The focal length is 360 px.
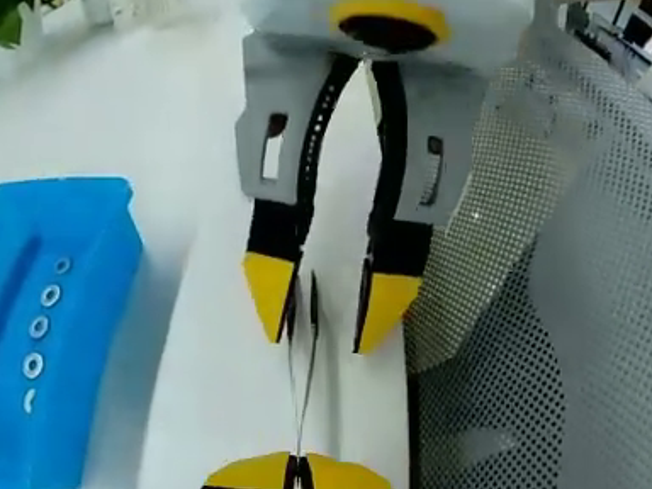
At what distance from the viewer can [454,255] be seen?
21.9 centimetres

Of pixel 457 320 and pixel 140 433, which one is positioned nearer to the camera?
pixel 140 433

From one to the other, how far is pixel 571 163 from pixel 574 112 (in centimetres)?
3.5

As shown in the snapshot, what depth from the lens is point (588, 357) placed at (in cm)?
12.6

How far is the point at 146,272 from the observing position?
199 millimetres

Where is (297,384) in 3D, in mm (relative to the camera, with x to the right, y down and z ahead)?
(-13, 70, 169)

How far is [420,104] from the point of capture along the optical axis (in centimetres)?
11.7

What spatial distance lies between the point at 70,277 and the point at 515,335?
265mm

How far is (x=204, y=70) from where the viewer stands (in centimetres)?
36.2

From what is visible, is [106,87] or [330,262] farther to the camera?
[106,87]

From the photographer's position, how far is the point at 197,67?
1.205 ft

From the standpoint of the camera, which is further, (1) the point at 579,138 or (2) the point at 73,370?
(1) the point at 579,138

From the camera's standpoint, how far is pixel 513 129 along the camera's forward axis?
0.210 metres

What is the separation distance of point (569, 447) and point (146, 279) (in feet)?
0.790

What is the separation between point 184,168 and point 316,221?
11.3 centimetres

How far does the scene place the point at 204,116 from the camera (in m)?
0.302

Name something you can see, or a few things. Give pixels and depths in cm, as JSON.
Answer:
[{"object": "white table", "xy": [165, 111], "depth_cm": 30.6}, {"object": "tweezers", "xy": [313, 320], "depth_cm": 19.2}]

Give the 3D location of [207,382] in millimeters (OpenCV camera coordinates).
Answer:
(-59, 69, 164)
